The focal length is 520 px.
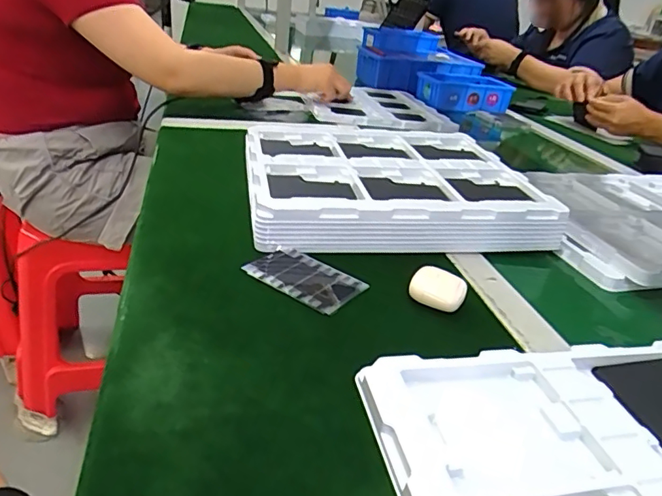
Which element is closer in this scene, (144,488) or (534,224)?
(144,488)

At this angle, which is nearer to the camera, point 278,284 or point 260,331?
point 260,331

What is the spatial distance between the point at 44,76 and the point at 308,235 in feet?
2.185

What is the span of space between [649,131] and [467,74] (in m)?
0.437

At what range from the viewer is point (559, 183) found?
79.1cm

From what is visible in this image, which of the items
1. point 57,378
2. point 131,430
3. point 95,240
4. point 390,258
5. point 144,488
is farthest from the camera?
point 57,378

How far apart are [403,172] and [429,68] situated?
2.587 ft

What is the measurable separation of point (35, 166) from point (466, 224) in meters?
0.807

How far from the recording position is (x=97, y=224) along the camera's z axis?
3.250 feet

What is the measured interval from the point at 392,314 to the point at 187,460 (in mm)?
211

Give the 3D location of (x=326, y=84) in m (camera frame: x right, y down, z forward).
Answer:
(-0.009, -0.323, 1.020)

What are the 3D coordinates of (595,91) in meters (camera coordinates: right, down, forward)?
(0.706, -0.419, 1.378)

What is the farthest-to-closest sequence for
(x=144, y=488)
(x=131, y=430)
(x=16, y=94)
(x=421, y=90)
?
(x=421, y=90)
(x=16, y=94)
(x=131, y=430)
(x=144, y=488)

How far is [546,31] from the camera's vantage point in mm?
2280

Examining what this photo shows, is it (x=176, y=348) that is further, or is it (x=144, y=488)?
(x=176, y=348)

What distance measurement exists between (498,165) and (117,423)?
0.555 meters

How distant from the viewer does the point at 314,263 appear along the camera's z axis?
493 mm

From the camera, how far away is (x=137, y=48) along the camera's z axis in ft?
2.776

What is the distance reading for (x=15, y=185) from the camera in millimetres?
964

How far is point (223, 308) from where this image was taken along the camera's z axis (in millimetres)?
418

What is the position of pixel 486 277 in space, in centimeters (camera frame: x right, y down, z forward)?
(15.5, 3.0, 51.5)

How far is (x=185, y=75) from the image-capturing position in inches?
33.95

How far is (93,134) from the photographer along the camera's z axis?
96.2cm
